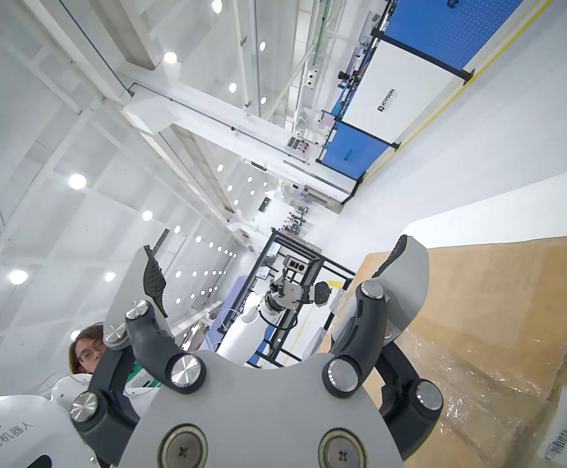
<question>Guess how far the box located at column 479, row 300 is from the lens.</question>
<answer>0.29 metres</answer>
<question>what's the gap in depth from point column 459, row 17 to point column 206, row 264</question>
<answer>4.71 metres</answer>
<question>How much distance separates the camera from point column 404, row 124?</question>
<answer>3.02 metres</answer>
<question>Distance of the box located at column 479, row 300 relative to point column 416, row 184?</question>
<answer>2.34 metres</answer>
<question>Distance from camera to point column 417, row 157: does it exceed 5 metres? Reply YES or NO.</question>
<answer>NO</answer>
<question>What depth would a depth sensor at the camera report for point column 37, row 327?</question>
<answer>2.97 metres</answer>
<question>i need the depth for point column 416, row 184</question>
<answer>2.19 metres</answer>
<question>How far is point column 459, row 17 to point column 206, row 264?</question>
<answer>6.76 metres</answer>
